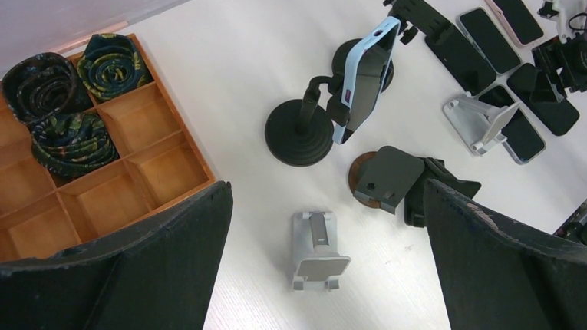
Camera distance of the black phone at 477,26, in cm? Tell me briefly.
I'd estimate 66.6 cm.

What's the distance between the wooden tray at 60,212 and the black phone at 477,26, in cm? Tell me briefly.
My estimate is 77.4 cm.

longest dimension the black phone at 477,26
(in cm) Tell me briefly.
around 14.6 cm

Give me the depth of the wooden tray. (in cm) Tell me briefly.
Around 44.2 cm.

